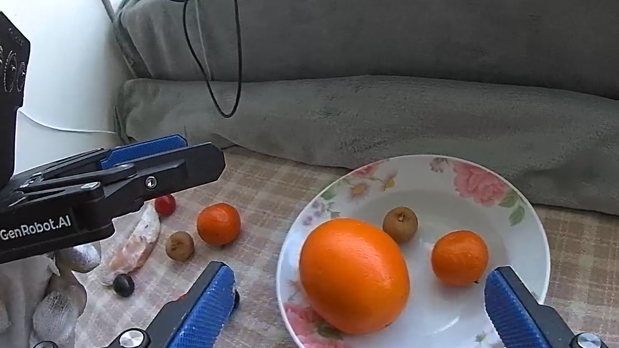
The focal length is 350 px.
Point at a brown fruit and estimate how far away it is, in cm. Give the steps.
Position in the image: (401, 224)
Edges: (388, 212), (414, 236)
Size in pixels = sqrt((414 - 388)^2 + (236 - 212)^2) = 35 px
True size ≈ 2.6 cm
Depth = focal length * true size / size in pixels = 350 * 2.6 / 35 = 26.0 cm
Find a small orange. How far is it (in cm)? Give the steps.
Position in the image: (460, 258)
Edges: (430, 258), (489, 258)
Size in pixels = 489 - 430 = 59 px
True size ≈ 3.7 cm
Depth = focal length * true size / size in pixels = 350 * 3.7 / 59 = 21.9 cm
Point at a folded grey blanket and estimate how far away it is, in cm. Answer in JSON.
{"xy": [468, 44], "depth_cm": 24.7}
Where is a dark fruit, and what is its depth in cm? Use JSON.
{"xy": [123, 285], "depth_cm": 27.2}
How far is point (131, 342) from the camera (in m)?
0.07
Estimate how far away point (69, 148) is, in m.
0.40
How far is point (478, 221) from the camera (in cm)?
23.9
